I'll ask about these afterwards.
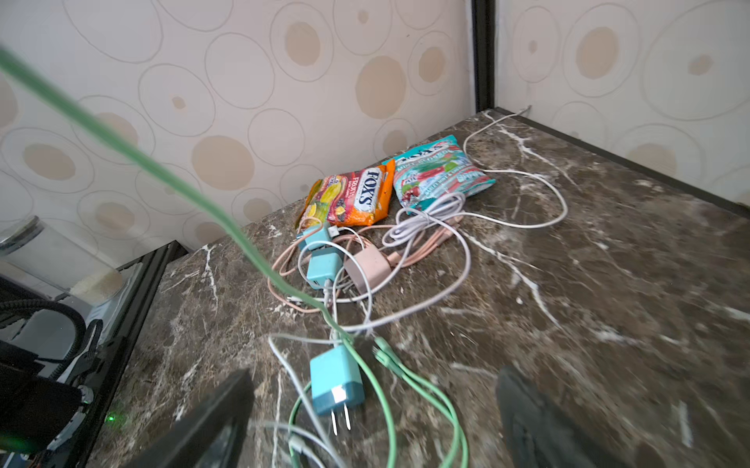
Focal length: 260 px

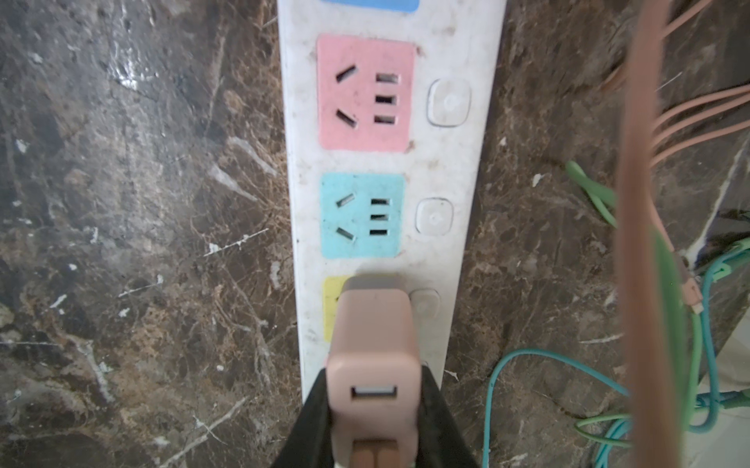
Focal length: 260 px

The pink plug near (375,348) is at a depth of 2.8 inches.
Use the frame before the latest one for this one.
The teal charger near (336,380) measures 1.8 inches across.
